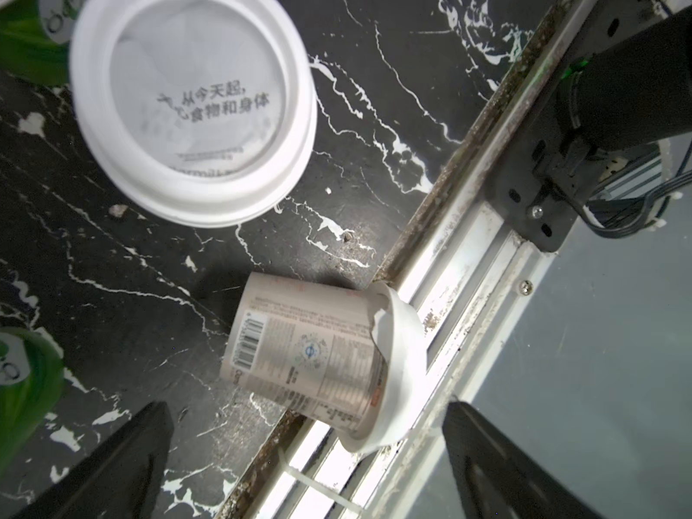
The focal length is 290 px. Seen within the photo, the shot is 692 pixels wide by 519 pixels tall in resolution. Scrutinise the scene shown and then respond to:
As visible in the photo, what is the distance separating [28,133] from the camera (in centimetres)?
11.5

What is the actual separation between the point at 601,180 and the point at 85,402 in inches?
13.79

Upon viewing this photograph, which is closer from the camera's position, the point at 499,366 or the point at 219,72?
the point at 219,72

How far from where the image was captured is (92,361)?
130 mm

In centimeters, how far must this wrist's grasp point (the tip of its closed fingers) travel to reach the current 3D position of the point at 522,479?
5.7

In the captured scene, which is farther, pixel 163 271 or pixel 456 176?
pixel 456 176

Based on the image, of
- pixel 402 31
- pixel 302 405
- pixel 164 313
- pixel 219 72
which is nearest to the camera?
pixel 219 72

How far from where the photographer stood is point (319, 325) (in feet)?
0.392

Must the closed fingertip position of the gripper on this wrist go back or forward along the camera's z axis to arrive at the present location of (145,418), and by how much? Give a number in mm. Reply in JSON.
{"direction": "back", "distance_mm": 18}

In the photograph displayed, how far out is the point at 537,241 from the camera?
219 millimetres

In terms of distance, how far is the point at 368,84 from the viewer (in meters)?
0.176

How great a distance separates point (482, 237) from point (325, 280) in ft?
0.376

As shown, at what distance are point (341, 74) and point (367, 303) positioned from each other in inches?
4.98

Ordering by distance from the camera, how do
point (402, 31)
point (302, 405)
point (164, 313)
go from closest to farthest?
point (302, 405) → point (164, 313) → point (402, 31)

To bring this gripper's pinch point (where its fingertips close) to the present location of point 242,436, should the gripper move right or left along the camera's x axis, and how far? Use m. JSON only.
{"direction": "left", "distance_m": 0.047}

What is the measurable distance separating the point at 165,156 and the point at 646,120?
25.2cm

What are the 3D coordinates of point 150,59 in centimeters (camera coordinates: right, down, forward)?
(-5.6, -5.4, 7.5)

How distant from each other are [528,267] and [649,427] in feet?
0.597

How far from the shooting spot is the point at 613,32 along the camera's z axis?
23.4 cm

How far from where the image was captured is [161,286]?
14.0cm

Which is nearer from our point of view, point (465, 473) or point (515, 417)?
point (465, 473)

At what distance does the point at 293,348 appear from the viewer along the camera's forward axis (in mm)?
114

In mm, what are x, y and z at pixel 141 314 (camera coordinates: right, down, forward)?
(-105, 26, 137)

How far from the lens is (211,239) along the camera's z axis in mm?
148

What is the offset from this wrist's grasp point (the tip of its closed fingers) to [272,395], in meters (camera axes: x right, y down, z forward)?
(-0.019, 0.004, 0.023)

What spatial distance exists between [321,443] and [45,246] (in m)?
0.178

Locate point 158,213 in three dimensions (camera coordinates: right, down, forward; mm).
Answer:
(-57, -13, 82)
